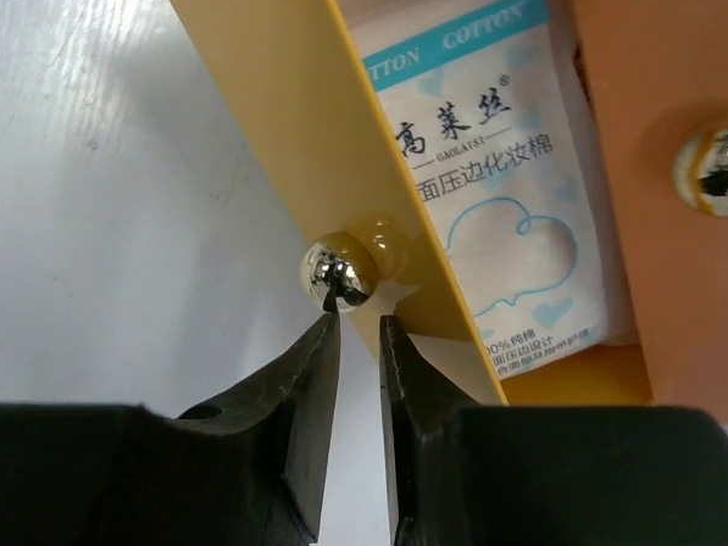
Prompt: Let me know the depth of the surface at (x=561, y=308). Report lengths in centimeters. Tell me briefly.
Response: The camera sees the surface at (x=561, y=308) at a depth of 16.7 cm.

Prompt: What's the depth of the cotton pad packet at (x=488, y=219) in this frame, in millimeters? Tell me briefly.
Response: The distance from the camera to the cotton pad packet at (x=488, y=219) is 150 mm.

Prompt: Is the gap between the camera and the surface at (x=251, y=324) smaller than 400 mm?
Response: Yep

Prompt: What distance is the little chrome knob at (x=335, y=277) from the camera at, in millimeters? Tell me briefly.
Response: In this image, the depth of the little chrome knob at (x=335, y=277) is roughly 133 mm.

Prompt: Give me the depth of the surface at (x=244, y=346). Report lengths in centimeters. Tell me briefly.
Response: The surface at (x=244, y=346) appears at a camera distance of 27.2 cm.

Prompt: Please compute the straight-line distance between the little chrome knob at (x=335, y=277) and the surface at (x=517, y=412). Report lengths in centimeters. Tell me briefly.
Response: Straight-line distance, the little chrome knob at (x=335, y=277) to the surface at (x=517, y=412): 10.1 cm.

